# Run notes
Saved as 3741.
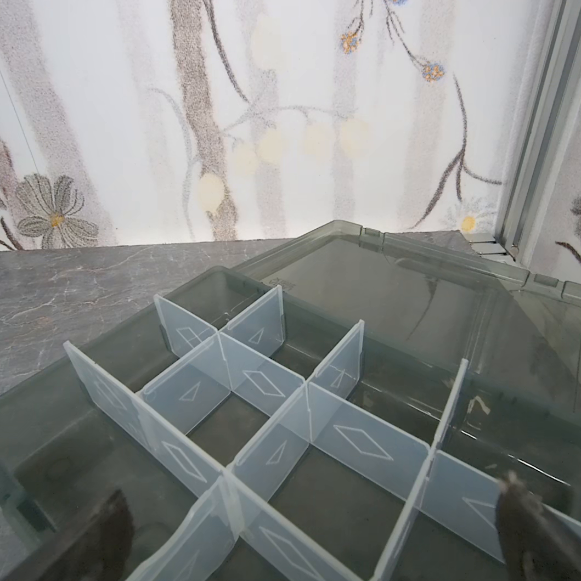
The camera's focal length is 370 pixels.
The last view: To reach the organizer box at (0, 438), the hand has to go left.
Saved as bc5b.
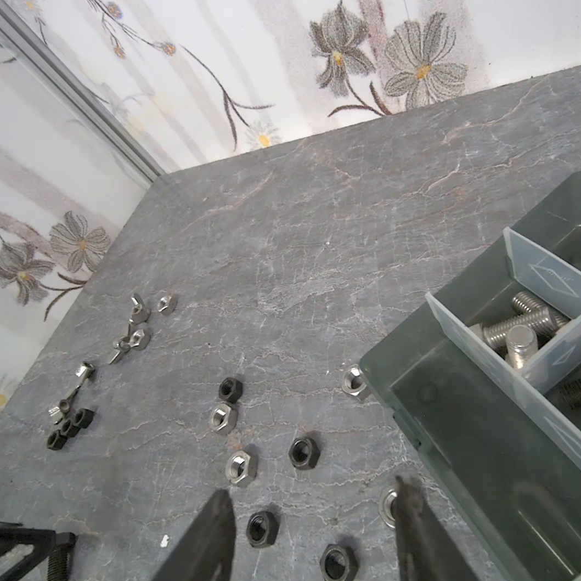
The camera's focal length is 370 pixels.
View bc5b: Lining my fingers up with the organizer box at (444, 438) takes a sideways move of 9.2 cm to the right.
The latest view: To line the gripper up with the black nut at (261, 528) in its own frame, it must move 18.5 cm down.
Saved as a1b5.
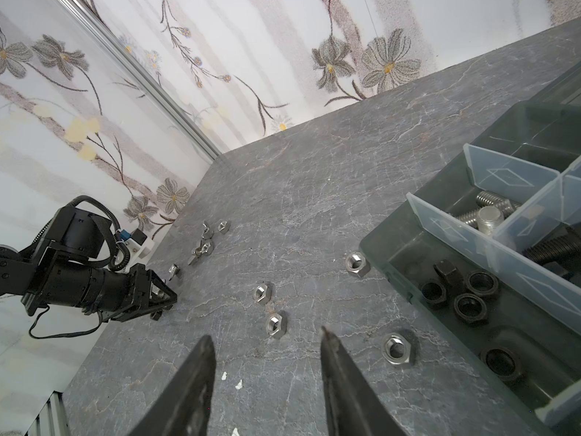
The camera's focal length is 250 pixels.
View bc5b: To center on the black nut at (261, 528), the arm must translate left.
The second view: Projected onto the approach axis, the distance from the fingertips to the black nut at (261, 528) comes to 11.7 cm.
